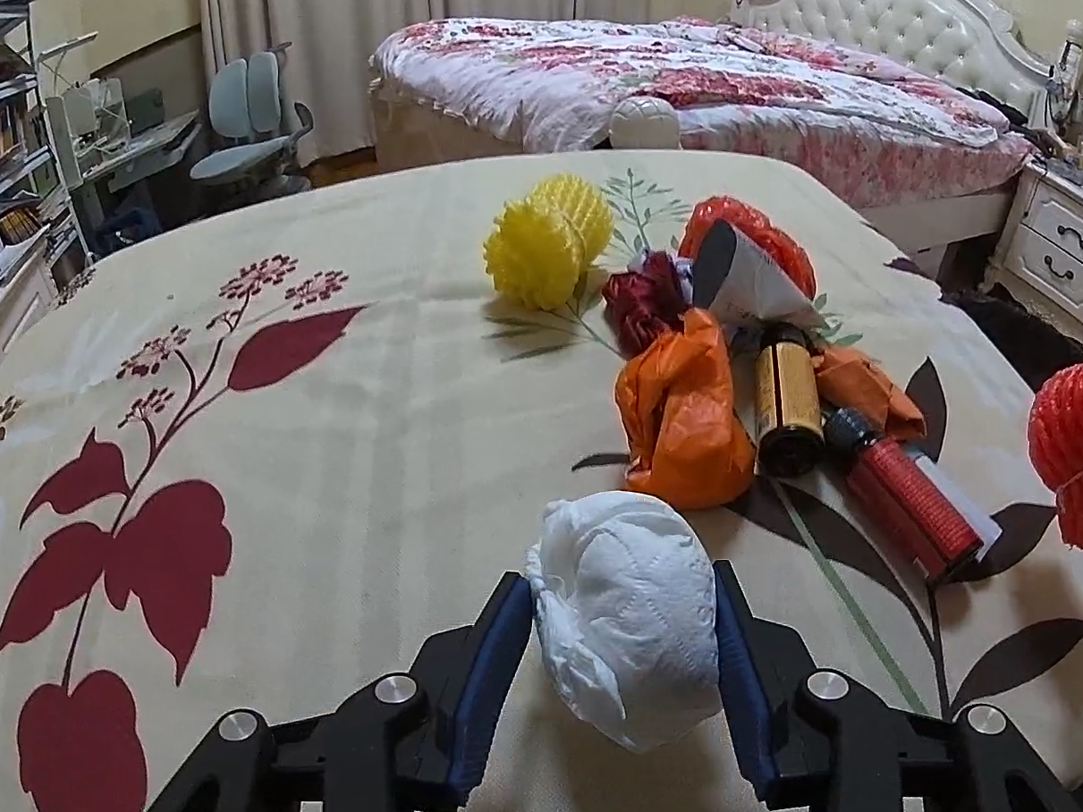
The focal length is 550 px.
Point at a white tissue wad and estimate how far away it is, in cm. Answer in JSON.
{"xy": [624, 587], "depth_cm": 10.3}
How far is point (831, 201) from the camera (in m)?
0.404
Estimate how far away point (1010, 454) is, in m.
0.209
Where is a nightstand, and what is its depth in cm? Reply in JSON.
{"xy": [1056, 260], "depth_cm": 132.9}
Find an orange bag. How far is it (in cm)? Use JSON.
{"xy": [694, 454], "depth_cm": 15.7}
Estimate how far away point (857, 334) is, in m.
0.258
